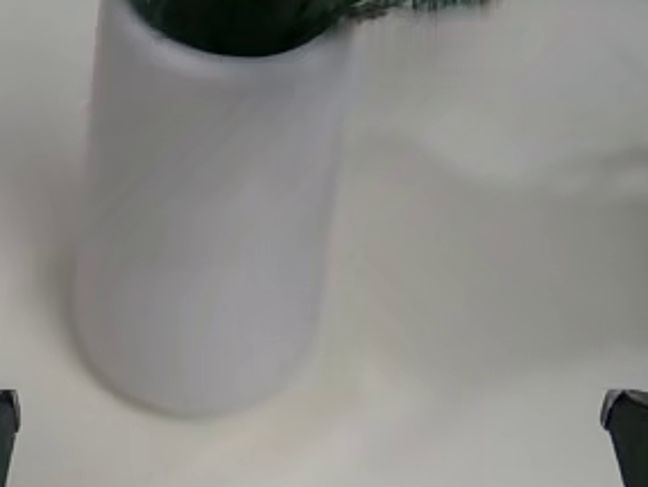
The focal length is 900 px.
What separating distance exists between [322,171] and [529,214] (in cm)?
14.9

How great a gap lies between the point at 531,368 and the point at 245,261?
0.132 metres

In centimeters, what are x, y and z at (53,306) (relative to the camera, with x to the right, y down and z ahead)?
(-9.3, 2.2, 30.0)

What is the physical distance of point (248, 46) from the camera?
19.8cm

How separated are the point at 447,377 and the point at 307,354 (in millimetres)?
50

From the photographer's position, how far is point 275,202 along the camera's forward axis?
0.226 m

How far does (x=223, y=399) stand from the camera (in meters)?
0.280

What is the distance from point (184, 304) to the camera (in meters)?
0.244

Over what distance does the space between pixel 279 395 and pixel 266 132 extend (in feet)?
0.386

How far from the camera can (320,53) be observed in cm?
19.9

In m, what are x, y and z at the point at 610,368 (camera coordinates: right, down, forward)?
(0.102, 0.045, 0.328)

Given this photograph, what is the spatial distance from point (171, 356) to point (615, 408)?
0.566ft

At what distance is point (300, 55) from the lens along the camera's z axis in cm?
19.5

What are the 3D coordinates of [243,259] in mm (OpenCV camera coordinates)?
(-21, 4, 235)

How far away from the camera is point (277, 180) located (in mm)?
220

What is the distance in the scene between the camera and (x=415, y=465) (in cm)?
29.3

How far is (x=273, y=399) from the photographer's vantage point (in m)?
0.296
